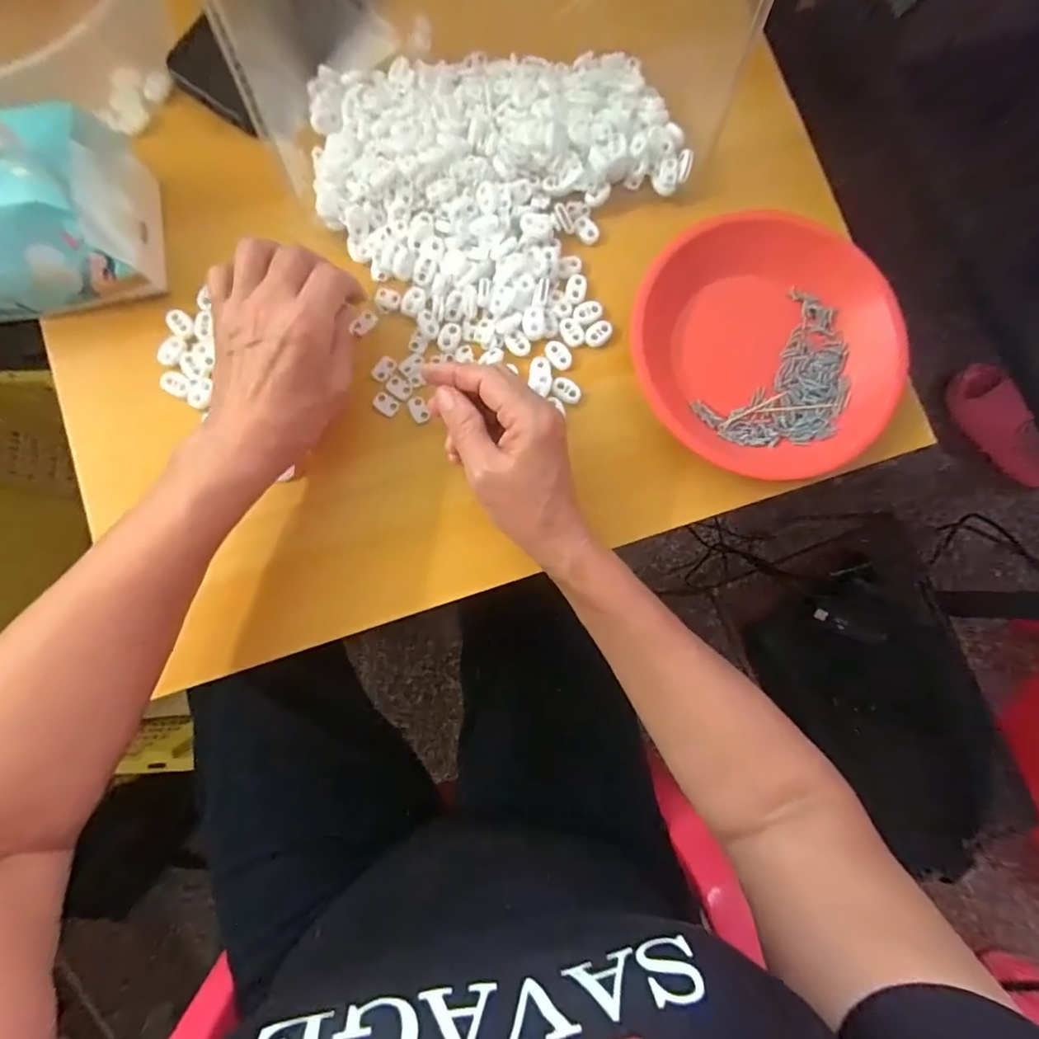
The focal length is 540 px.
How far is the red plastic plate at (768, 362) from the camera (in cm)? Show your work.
Edge pixels: (629, 341), (909, 341)
True size ≈ 20.6 cm
Size in pixels = 909 − 629 = 280 px
Depth = focal length × true size / size in pixels = 540 × 20.6 / 280 = 39.7 cm
